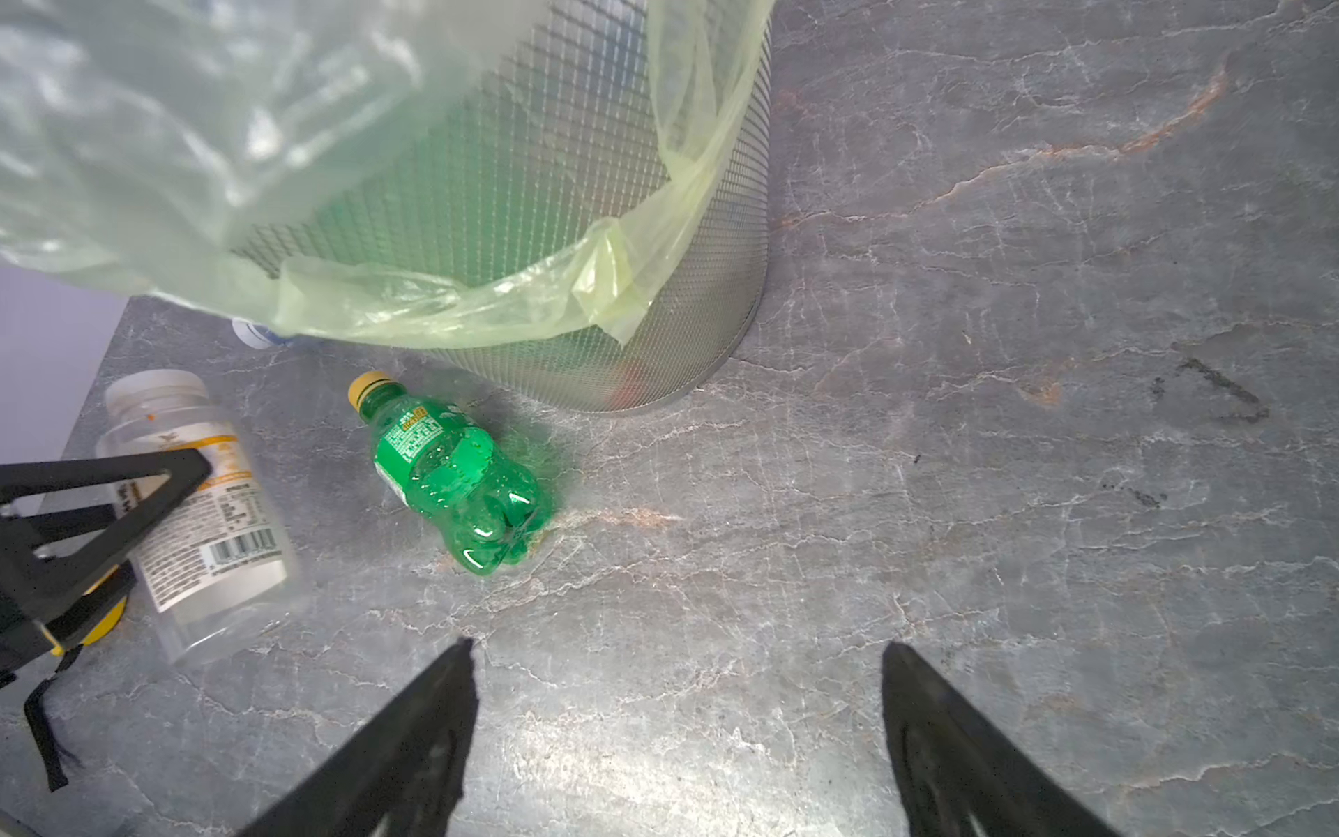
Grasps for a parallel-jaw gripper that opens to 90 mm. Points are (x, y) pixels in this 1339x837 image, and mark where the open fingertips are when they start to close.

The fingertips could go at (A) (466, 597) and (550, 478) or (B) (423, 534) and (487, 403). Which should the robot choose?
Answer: B

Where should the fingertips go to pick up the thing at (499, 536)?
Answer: [[425, 527], [483, 407]]

